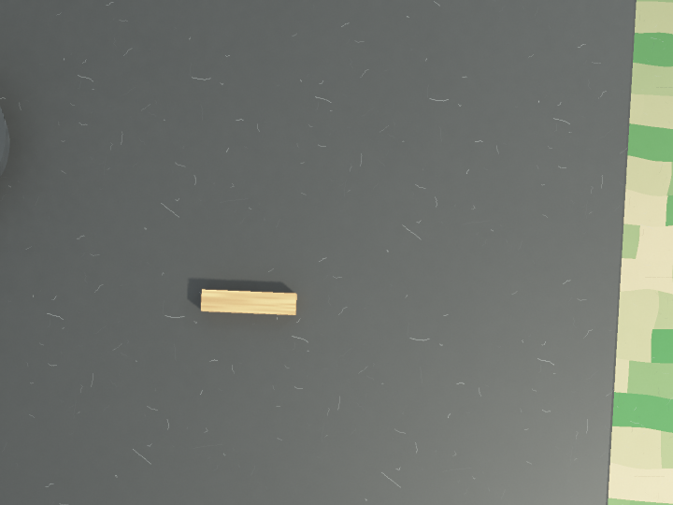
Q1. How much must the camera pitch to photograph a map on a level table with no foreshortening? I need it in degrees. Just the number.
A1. 6

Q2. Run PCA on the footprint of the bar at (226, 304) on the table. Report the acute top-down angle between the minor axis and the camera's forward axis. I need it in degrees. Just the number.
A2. 2

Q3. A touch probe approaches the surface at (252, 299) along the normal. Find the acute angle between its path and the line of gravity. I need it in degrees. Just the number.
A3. 0

